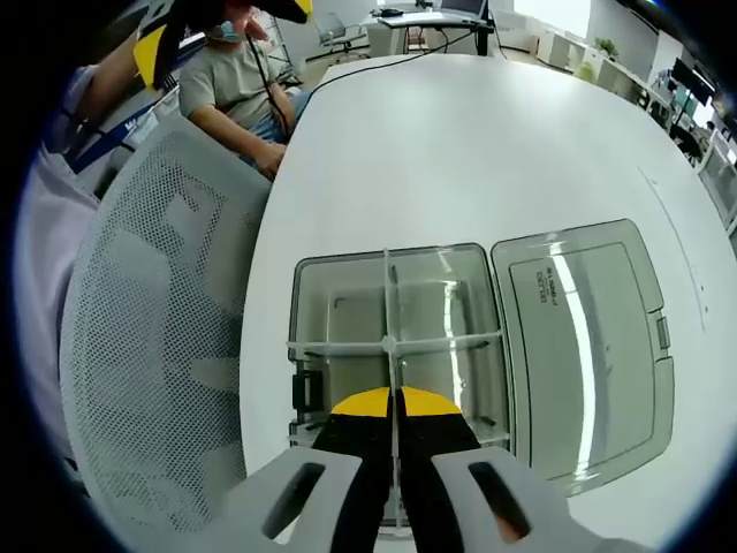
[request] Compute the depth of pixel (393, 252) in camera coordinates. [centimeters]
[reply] 14.3 centimeters.
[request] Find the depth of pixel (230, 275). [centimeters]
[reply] 21.3 centimeters.
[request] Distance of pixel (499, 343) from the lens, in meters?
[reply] 0.116 meters.
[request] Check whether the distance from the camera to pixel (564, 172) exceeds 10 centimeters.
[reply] Yes.
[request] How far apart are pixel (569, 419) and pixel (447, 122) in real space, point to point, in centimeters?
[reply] 33.0 centimeters.
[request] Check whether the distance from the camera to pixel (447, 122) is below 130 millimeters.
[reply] No.
